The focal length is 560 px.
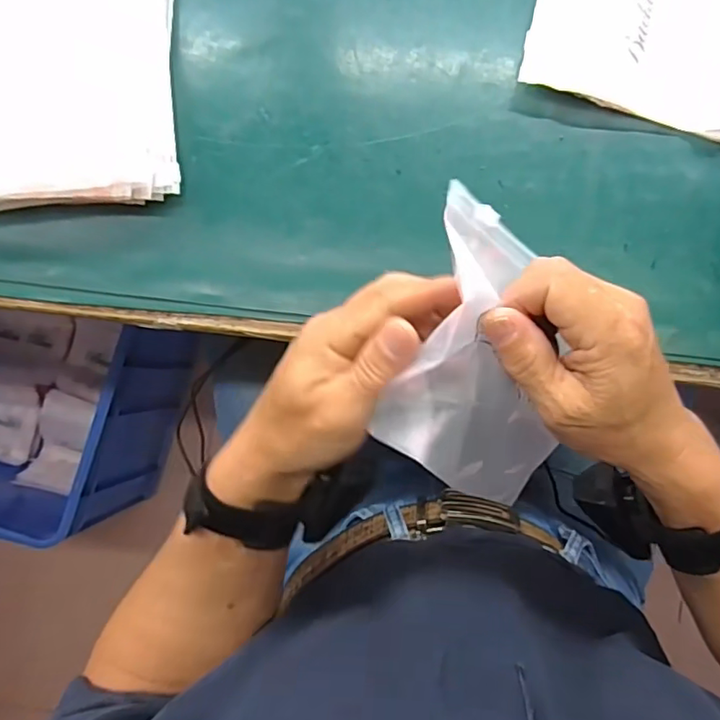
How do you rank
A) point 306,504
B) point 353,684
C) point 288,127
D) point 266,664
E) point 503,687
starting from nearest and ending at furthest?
1. point 503,687
2. point 353,684
3. point 266,664
4. point 306,504
5. point 288,127

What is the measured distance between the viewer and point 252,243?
0.39m

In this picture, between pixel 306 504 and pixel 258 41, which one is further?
pixel 258 41

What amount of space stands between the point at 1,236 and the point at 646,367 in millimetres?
426

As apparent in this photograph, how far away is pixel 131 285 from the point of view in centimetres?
40.4

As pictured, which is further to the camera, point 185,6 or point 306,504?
point 185,6

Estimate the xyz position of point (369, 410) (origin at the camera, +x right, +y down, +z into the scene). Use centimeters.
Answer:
(0.7, 2.5, 28.0)

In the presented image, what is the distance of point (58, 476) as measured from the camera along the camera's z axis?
111.7 cm

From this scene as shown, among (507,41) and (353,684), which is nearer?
(353,684)

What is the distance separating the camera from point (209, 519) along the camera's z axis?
1.033 feet

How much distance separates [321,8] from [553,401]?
0.32 m

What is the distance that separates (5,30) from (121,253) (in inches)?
6.18

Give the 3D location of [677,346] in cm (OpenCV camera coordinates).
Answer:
(21.9, -1.0, 35.1)

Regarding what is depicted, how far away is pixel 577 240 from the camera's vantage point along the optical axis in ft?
1.18

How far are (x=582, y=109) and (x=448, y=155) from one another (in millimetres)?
103

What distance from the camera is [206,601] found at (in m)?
0.33

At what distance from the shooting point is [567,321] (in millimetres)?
243

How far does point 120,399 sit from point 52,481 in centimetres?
29.6

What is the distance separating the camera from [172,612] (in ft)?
1.09

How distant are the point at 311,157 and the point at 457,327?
0.20 metres

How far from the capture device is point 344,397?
0.902 ft

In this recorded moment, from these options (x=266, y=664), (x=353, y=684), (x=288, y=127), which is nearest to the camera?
(x=353, y=684)

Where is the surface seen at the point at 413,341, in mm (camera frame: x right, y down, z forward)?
(28, -9, 263)
